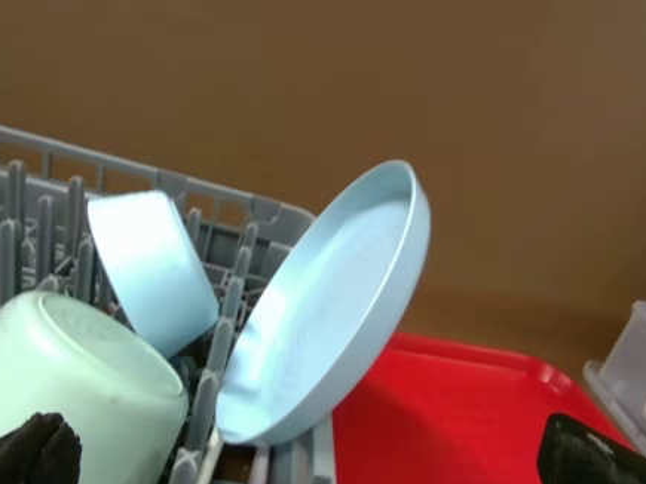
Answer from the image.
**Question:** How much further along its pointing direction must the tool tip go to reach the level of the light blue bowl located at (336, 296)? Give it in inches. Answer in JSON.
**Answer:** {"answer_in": 7.8}

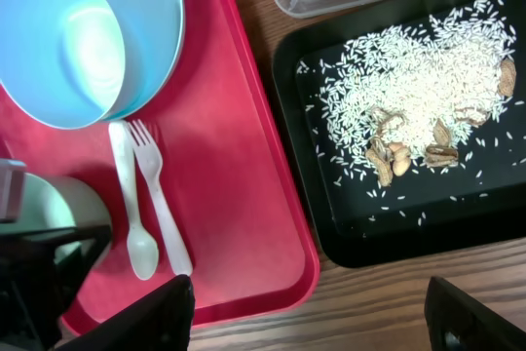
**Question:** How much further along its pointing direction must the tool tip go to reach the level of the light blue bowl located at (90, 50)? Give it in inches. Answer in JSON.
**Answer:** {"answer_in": 9.3}

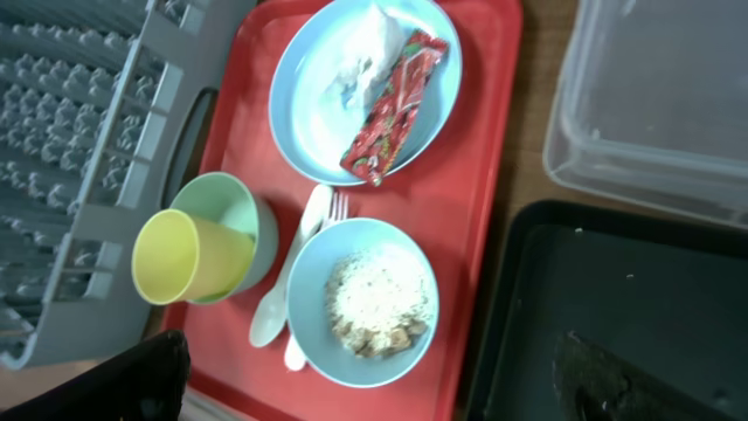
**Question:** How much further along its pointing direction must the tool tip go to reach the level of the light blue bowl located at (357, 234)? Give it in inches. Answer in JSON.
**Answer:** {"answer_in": 7.4}

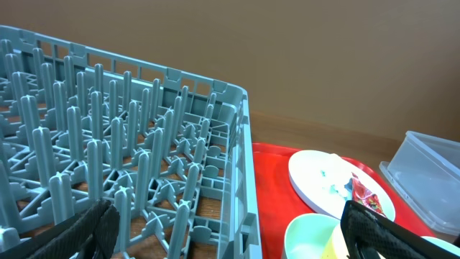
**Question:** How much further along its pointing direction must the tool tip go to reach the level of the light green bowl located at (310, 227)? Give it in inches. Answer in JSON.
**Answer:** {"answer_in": 5.3}

